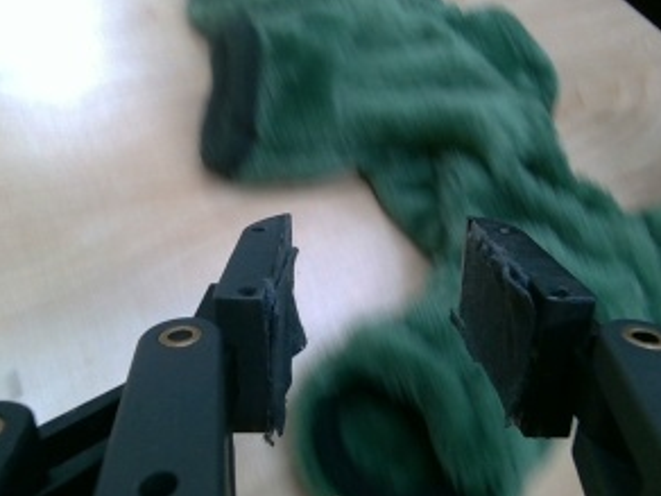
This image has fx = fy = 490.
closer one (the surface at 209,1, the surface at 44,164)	the surface at 44,164
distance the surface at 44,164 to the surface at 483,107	14.9 cm
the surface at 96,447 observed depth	6.3 cm
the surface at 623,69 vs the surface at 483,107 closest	the surface at 483,107
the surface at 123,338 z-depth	12.4 cm
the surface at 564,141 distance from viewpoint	25.7 cm
